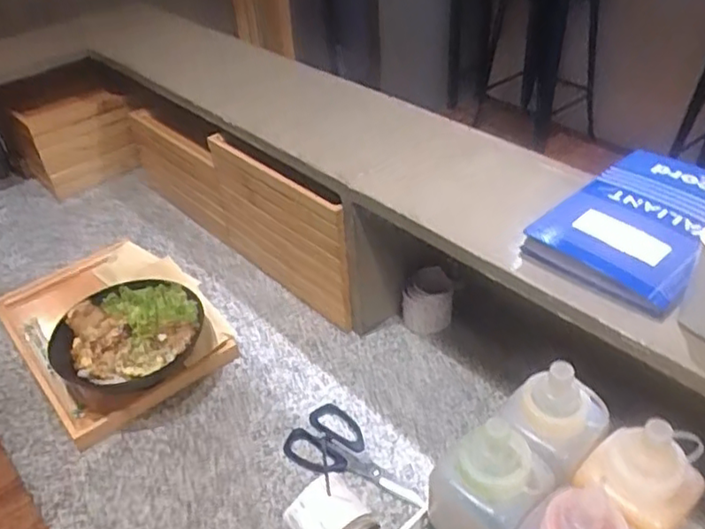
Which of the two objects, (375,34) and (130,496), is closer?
(130,496)

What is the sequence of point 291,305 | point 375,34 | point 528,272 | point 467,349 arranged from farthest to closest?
1. point 375,34
2. point 291,305
3. point 467,349
4. point 528,272

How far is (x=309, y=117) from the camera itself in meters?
1.101

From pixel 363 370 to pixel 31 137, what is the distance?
2.361 feet

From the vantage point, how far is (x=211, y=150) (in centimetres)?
88.0

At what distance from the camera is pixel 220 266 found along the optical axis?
971 millimetres

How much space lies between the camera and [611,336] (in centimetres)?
52.1

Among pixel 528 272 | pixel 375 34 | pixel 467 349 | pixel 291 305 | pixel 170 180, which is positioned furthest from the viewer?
pixel 375 34

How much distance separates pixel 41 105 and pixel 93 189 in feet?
0.586

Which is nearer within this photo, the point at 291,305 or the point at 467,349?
the point at 467,349

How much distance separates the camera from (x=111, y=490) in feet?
2.290

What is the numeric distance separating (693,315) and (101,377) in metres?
0.614

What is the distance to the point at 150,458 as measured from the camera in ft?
2.390

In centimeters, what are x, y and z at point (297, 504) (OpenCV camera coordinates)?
(-5.3, 23.2, 62.0)

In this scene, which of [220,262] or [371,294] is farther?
[220,262]

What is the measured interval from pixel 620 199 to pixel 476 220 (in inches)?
9.84

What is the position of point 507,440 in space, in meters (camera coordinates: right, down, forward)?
(0.115, 0.132, 0.479)

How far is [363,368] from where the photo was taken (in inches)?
31.71

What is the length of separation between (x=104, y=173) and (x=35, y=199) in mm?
125

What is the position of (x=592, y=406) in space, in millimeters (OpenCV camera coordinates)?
(192, 114, 516)

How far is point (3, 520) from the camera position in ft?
4.820

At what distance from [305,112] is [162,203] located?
286 millimetres

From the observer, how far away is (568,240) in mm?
582
